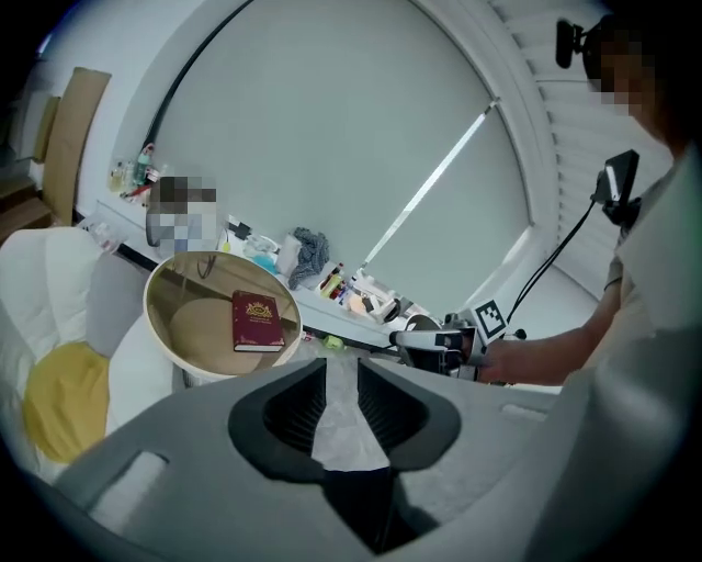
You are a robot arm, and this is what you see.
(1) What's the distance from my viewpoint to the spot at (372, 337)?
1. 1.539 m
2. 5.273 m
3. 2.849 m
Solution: 1
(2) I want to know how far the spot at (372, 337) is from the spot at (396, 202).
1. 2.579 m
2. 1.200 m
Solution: 2
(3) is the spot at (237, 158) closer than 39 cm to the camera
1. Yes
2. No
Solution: 2
